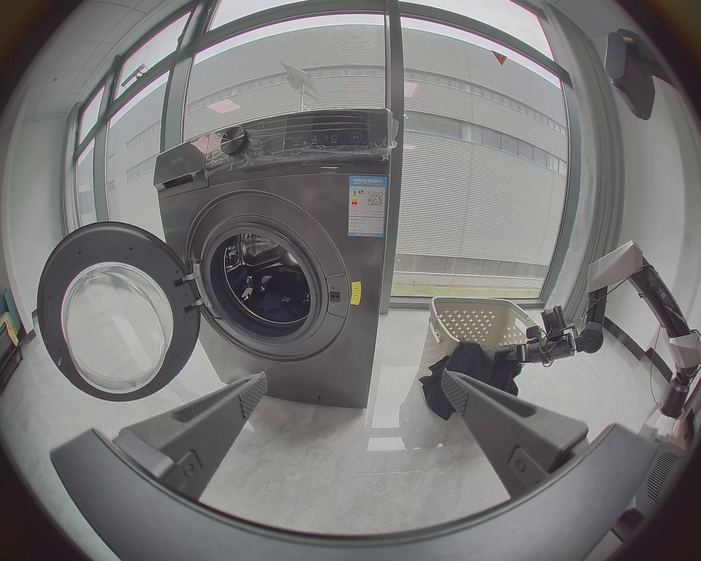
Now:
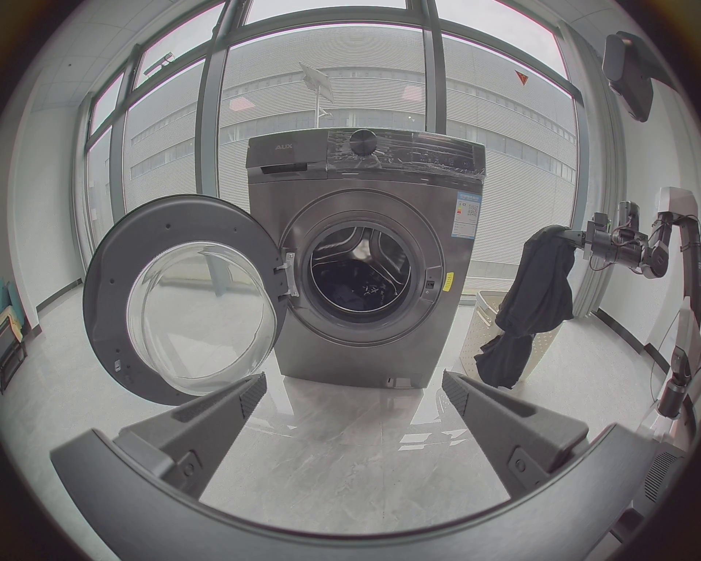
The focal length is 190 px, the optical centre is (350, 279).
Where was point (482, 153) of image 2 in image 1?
[383, 122]
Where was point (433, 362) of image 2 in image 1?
[365, 380]
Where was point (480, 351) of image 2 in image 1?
[428, 371]
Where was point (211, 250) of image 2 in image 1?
[111, 269]
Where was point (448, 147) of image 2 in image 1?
[332, 121]
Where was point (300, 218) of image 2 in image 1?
[197, 229]
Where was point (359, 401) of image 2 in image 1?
[291, 415]
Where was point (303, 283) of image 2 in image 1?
[216, 293]
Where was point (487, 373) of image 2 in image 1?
[434, 399]
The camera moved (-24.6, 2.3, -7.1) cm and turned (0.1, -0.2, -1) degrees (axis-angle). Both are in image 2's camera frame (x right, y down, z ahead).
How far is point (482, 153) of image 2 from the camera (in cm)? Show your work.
Match in image 1: (383, 122)
Lens distortion: too large to triangulate
Depth by eye: about 33.7 cm
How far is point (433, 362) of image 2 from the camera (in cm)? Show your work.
Match in image 1: (365, 380)
Lens distortion: too large to triangulate
Depth by eye: about 59.5 cm
